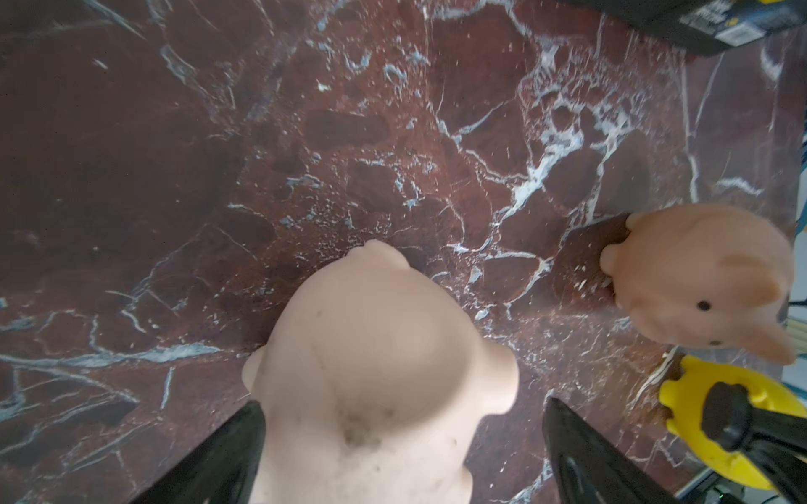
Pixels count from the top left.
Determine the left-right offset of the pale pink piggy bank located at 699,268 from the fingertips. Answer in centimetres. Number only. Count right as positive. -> 21.6
